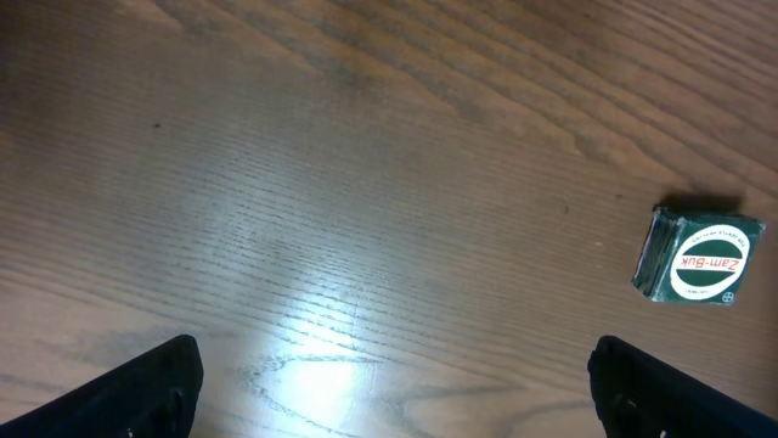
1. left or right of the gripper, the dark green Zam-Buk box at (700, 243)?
Right, that's it.
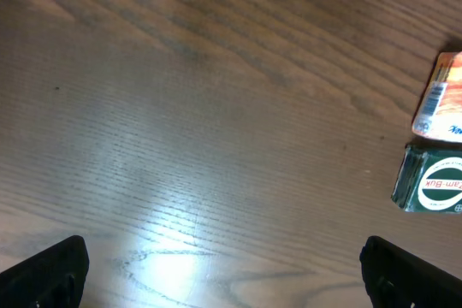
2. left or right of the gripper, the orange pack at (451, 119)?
Right, that's it.
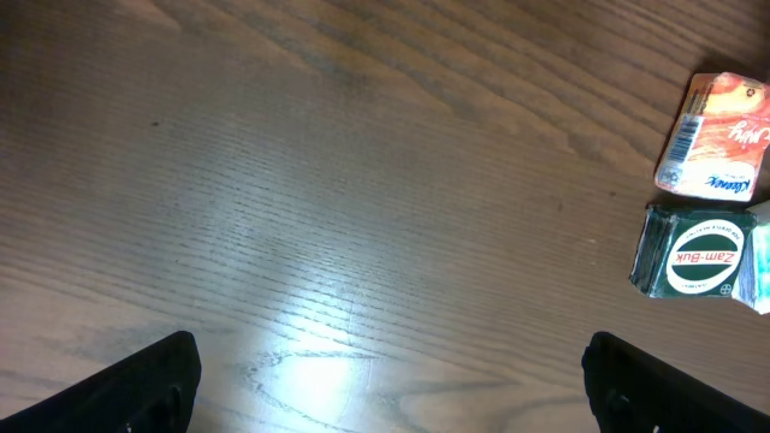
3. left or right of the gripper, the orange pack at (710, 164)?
Right, that's it.
